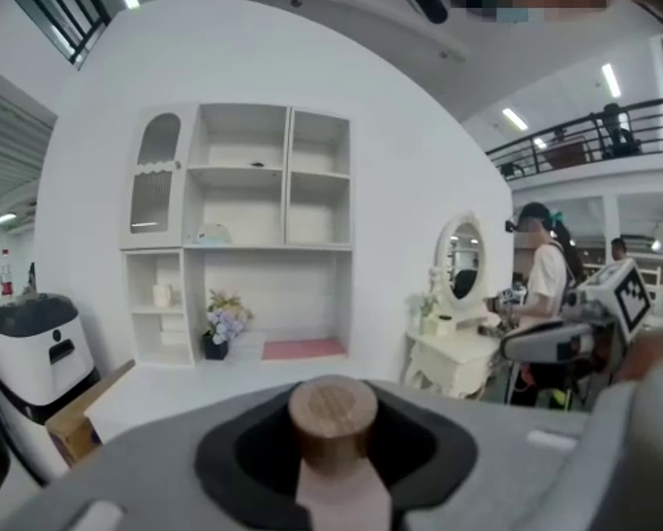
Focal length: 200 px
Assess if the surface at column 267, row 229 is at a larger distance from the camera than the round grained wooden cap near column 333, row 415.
Yes.
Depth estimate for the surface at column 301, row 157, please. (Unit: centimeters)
104.5 cm.
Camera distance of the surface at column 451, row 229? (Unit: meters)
1.325 m.
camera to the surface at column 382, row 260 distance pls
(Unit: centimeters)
121.9 cm.
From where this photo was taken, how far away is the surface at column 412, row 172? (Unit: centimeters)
127.3 cm.
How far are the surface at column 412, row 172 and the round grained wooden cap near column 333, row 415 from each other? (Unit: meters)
1.501 m.
